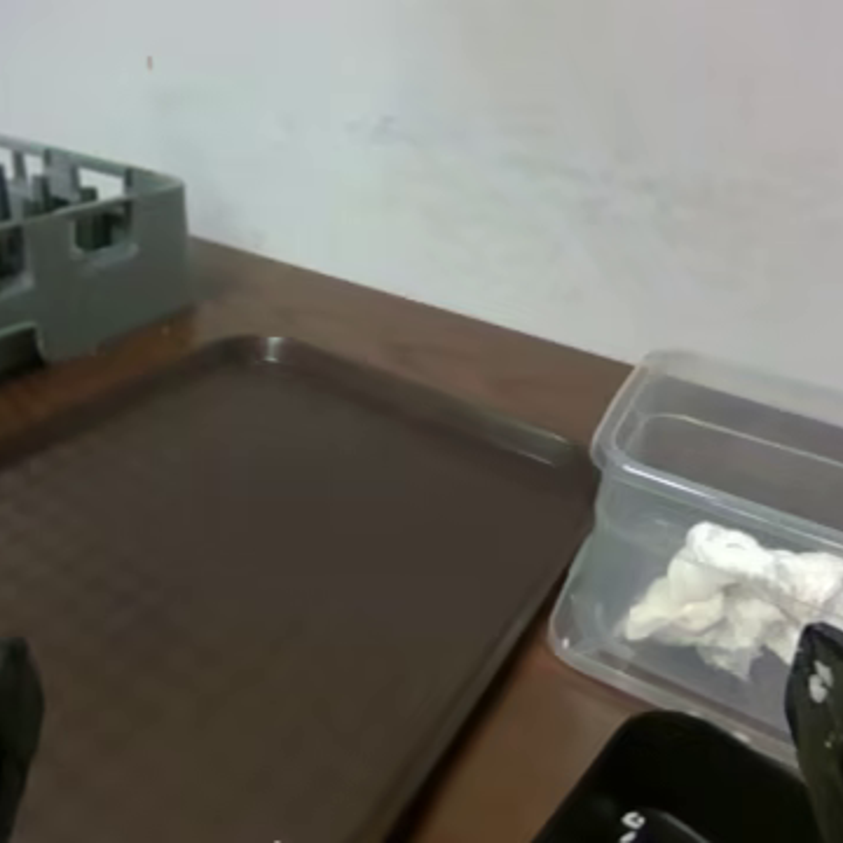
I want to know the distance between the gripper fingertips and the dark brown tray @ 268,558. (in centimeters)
28.2 cm
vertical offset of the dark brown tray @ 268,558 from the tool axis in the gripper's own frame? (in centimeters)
down by 14.4 cm
